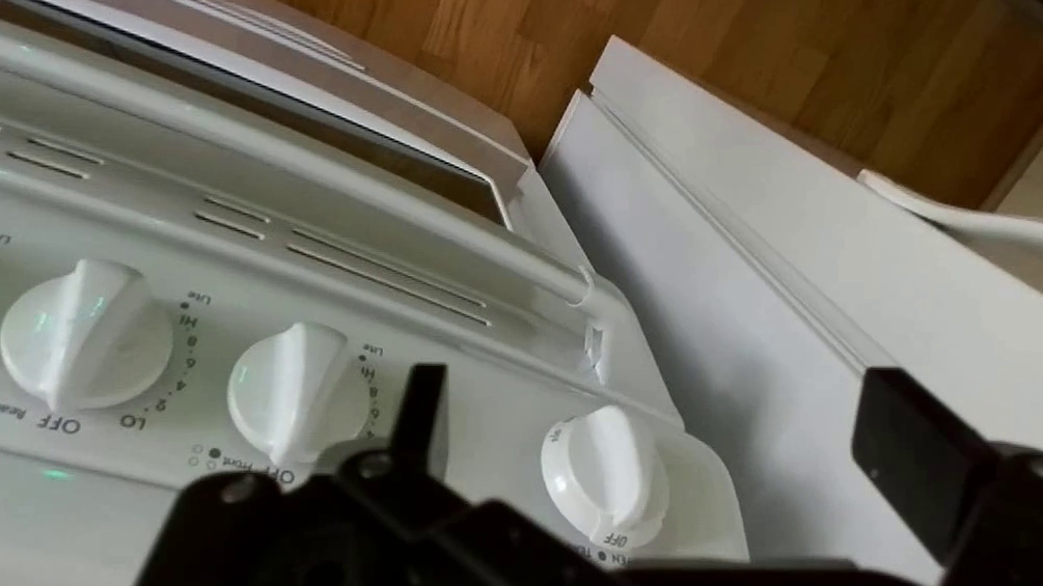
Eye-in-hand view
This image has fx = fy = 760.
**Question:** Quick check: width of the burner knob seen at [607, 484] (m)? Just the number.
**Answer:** 0.05

